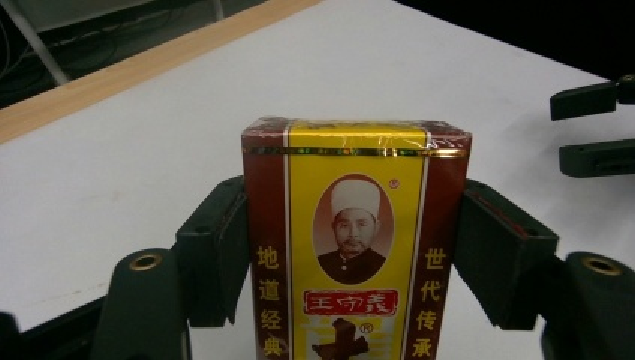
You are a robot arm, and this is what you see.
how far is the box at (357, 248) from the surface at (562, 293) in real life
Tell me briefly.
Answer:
The box at (357, 248) lies at a distance from the surface at (562, 293) of about 0.044m.
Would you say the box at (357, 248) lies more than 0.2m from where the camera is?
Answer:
No.
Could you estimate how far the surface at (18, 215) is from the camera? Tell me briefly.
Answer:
The camera sees the surface at (18, 215) at a depth of 0.235m.
